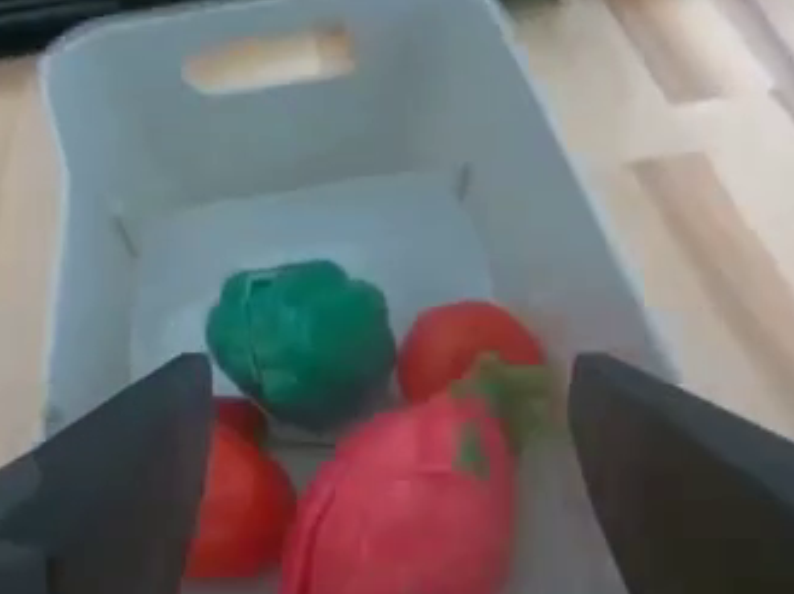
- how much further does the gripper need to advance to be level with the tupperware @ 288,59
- 10.8 inches
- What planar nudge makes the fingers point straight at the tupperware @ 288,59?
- left by 1.2 inches; up by 0.3 inches
